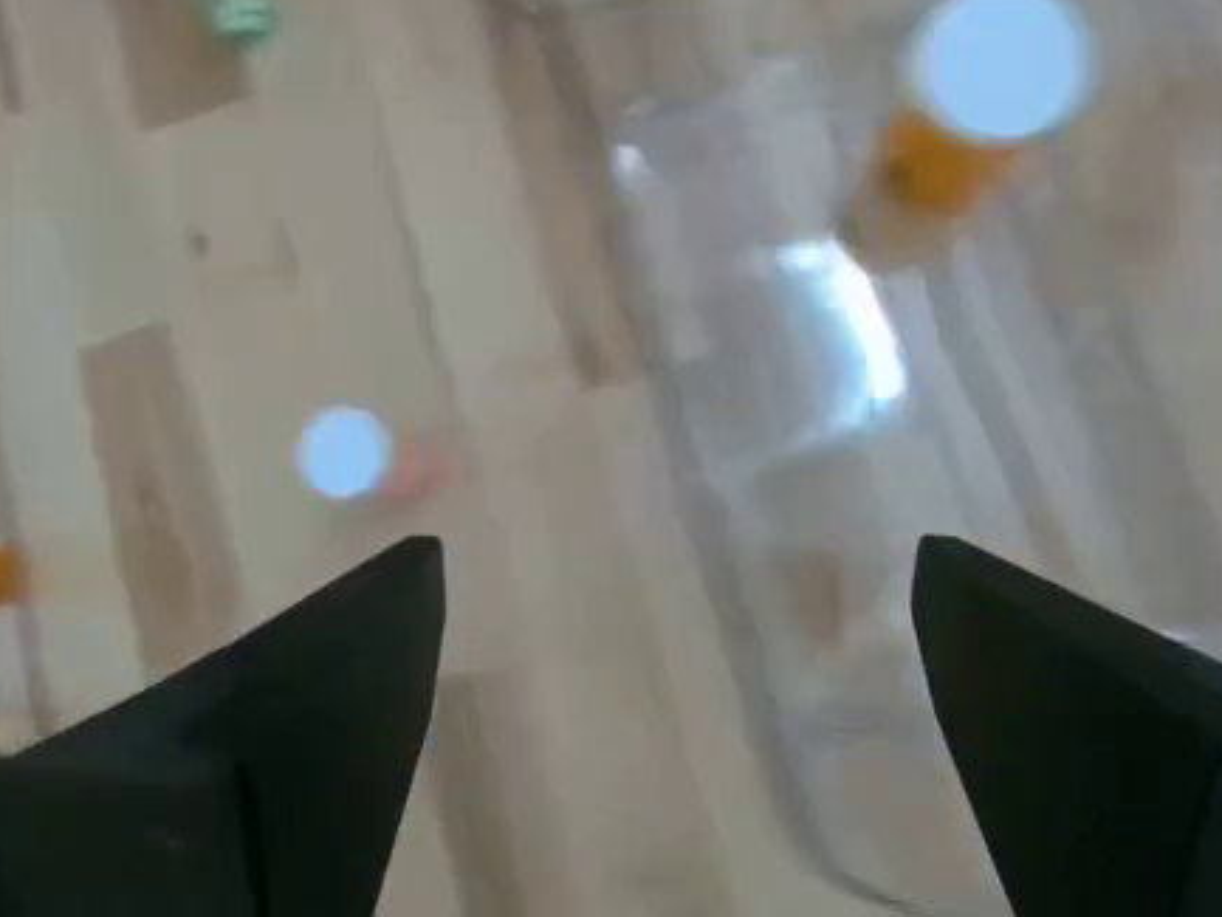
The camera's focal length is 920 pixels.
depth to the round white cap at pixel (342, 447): 263 millimeters
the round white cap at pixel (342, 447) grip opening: 29 millimeters
